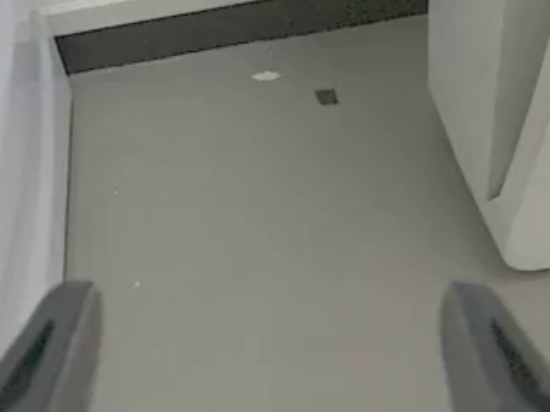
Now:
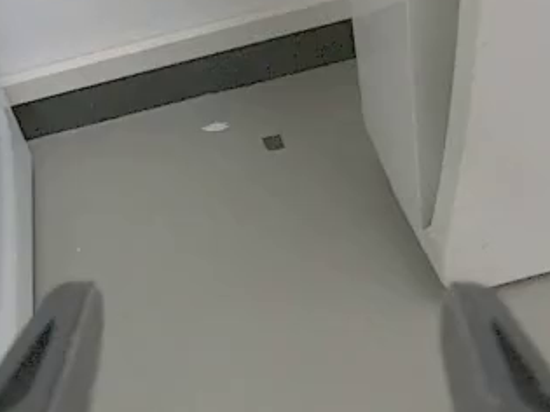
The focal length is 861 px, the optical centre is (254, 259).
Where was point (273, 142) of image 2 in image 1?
[326, 96]
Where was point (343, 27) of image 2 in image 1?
out of view
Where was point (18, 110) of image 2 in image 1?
[61, 42]
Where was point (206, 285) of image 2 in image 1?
[248, 241]
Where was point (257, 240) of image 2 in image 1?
[305, 198]
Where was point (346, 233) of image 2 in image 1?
[400, 198]
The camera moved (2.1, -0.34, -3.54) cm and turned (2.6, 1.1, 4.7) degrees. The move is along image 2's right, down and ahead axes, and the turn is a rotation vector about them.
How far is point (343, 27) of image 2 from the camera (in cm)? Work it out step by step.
Match in image 1: out of view, so can't triangulate
Depth ≈ 80.6 cm
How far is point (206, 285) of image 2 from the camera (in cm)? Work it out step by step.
Match in image 1: (248, 241)
Lens distortion: small
Without the rotation = (248, 241) rotated by (-2.6, -1.1, -4.7) degrees = (232, 281)
Shift in x = 232 - 206 = 26 px
Pixels from centre = 232 - 254 = -22 px
Depth = (focal length · move right - pixels from centre · move ahead) / shift = (861 · 2.1 - (-22) · (-3.54)) / 26 = (1808.1 - 77.88) / 26 = 1730.22 / 26 = 66.5 cm
